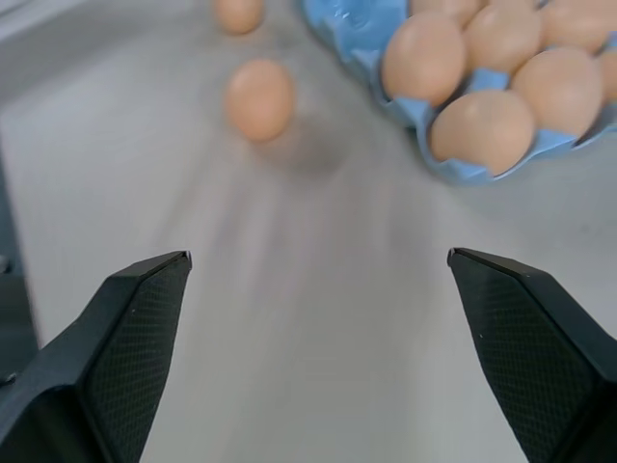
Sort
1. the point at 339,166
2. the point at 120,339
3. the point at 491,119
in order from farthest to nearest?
1. the point at 339,166
2. the point at 491,119
3. the point at 120,339

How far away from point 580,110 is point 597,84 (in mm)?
16

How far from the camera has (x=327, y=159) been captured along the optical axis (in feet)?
0.71

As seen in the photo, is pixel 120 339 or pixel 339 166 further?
pixel 339 166

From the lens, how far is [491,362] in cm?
8.2

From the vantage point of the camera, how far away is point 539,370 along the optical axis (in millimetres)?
66

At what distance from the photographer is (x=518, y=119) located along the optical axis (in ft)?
0.55

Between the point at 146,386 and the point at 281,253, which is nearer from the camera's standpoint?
the point at 146,386

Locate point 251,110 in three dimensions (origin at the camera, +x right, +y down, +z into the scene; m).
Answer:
(-0.028, -0.063, 0.202)

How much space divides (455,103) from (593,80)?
0.07 metres

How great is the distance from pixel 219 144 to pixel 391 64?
10.7 cm

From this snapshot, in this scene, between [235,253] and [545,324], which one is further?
[235,253]

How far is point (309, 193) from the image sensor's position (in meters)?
0.20

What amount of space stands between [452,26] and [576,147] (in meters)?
0.09

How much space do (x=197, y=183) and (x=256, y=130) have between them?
0.04 meters

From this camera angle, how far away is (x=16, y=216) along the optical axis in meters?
0.20

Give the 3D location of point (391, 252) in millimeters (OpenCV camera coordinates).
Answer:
(41, 11, 180)

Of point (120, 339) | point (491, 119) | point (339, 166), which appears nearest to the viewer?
point (120, 339)

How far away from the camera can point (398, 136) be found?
0.741 feet

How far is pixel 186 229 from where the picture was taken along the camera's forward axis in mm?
194

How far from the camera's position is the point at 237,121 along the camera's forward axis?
0.21m

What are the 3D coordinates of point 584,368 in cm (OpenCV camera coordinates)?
(4.2, 2.1, 5.7)

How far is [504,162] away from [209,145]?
159mm
